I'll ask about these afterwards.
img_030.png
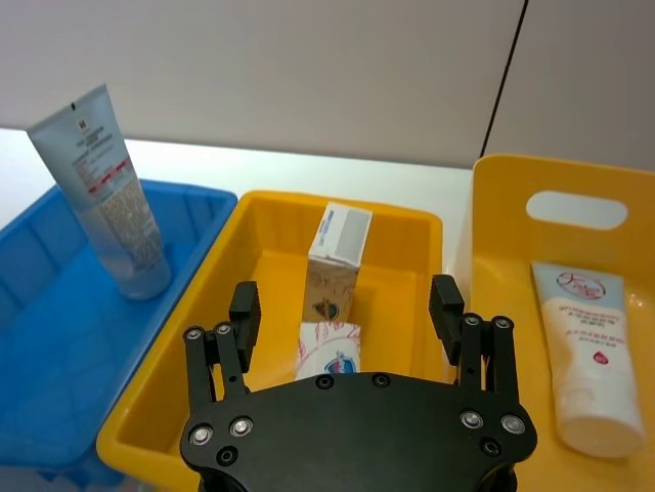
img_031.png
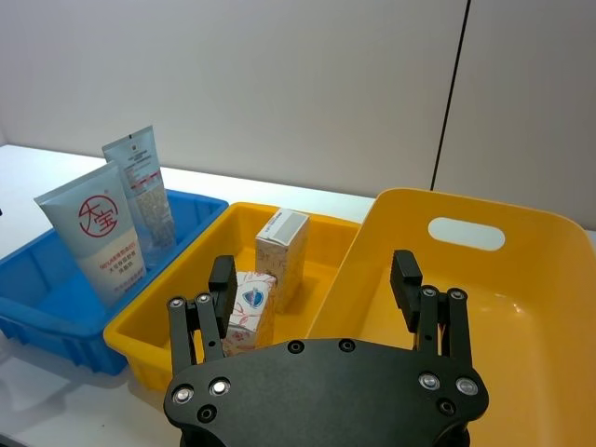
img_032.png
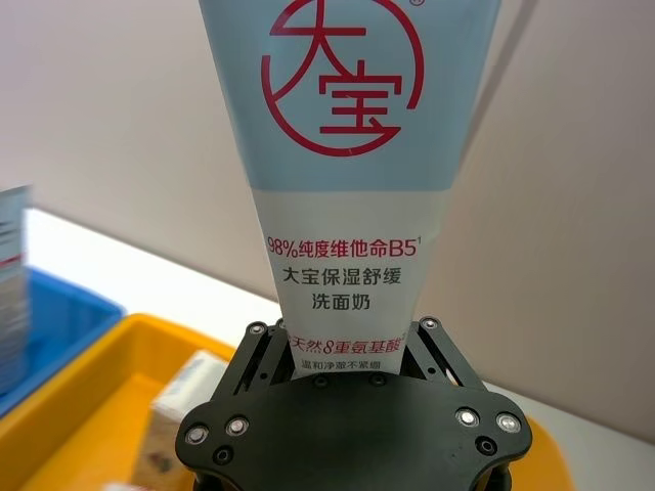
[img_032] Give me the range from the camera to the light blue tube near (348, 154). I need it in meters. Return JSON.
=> {"value_m": 0.081}
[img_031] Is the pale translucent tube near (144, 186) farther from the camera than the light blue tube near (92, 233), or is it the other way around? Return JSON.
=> {"value": "pale translucent tube"}
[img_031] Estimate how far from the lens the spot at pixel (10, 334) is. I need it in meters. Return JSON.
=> {"value_m": 0.381}
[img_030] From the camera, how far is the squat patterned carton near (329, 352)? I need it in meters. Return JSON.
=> {"value_m": 0.209}
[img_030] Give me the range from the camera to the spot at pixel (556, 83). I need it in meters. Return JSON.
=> {"value_m": 0.445}
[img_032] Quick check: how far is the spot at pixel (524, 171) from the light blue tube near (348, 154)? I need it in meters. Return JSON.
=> {"value_m": 0.421}
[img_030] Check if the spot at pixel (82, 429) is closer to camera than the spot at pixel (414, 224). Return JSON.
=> {"value": true}
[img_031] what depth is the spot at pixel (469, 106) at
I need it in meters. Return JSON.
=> {"value_m": 0.511}
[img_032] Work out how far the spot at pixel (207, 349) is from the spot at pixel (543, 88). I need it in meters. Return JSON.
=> {"value_m": 0.417}
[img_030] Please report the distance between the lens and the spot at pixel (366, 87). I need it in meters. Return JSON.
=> {"value_m": 0.484}
